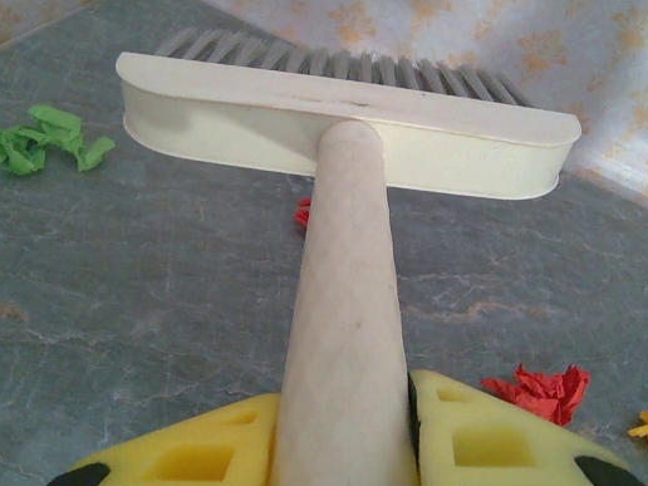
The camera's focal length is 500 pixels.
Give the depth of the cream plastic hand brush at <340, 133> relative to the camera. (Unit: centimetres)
14.3 cm
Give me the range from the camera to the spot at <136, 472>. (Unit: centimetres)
7.2 cm
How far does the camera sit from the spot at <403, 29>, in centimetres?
56.8 cm
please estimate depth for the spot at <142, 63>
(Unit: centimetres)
15.4 cm
